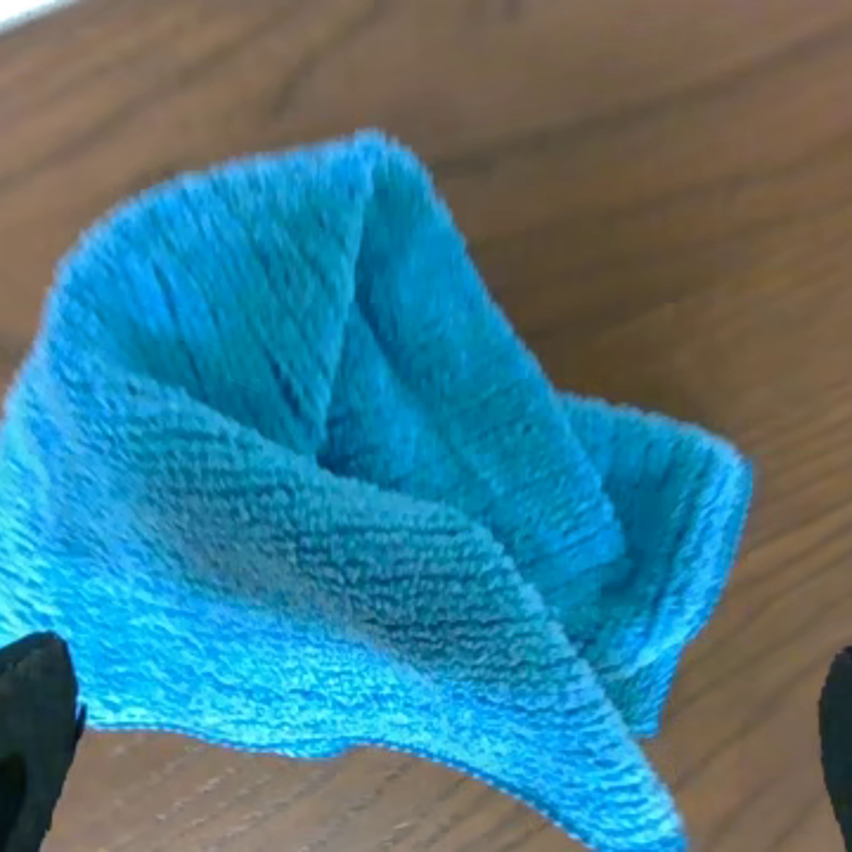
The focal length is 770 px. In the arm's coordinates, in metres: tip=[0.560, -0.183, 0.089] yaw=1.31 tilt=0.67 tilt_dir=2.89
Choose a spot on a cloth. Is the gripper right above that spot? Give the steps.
Cloth: pixel (351, 545)
Going straight down, the gripper lands at: (443, 678)
Offset right in the picture: about -0.016 m
Offset up in the picture: about 0.022 m
Picture right, in the arm's axes = (cos(yaw), sin(yaw)) = (cos(1.31), sin(1.31)) = (0.258, 0.966)
Picture up, in the arm's axes = (-sin(yaw), cos(yaw)) = (-0.966, 0.258)
Move = offset right * picture right + offset up * picture up = -0.016 * (0.258, 0.966) + 0.022 * (-0.966, 0.258) = (-0.025, -0.010) m
New position = tip + move = (0.560, -0.183) + (-0.025, -0.010) = (0.535, -0.193) m
Length of the move = sqrt((-0.025)^2 + (-0.010)^2) = 0.027 m
Lined up (within 0.02 m)? 0.027 >= 0.02, so no
